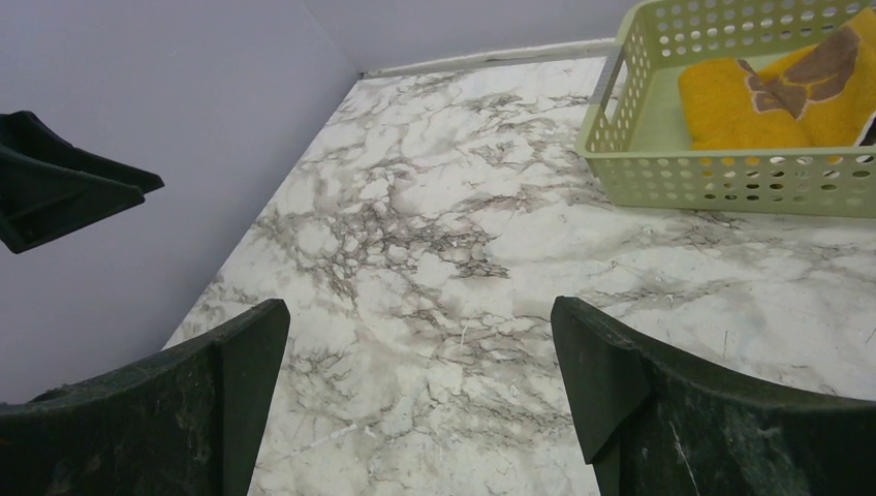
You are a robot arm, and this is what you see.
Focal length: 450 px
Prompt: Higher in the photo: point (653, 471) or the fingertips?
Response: the fingertips

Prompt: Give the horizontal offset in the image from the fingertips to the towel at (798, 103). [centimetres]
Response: 31.5 cm right

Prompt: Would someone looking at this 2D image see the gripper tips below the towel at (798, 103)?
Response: yes

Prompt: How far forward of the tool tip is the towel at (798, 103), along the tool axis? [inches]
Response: 10.0 in

